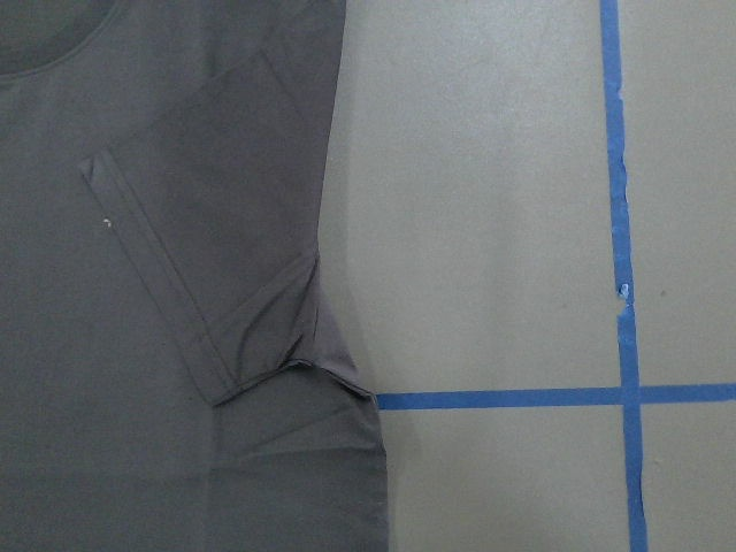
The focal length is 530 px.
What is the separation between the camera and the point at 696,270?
11.95 inches

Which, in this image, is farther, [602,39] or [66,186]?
[66,186]

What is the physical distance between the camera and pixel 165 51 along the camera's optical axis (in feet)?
1.114

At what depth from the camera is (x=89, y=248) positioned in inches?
13.24

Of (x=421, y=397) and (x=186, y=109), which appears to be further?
(x=186, y=109)

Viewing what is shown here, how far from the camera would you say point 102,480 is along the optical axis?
0.329 meters

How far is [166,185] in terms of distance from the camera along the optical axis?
1.096 feet

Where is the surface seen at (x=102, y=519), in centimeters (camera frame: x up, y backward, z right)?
(-15.2, -32.8, -16.5)

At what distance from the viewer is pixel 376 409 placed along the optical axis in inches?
12.33

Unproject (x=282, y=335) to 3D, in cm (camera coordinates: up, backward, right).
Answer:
(-3.7, -32.1, -5.3)

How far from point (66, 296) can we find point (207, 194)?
111 millimetres

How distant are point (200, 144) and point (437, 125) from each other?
0.148 m

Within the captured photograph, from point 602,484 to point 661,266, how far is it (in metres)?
0.130

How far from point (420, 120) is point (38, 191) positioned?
24.8cm

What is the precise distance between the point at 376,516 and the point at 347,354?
0.316ft

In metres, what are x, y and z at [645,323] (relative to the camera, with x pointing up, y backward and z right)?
(-0.028, -0.305, 0.158)

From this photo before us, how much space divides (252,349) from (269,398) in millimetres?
31

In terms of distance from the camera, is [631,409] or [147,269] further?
[147,269]

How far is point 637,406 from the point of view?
303 mm

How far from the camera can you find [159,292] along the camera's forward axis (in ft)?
1.081

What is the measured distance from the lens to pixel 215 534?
0.322m
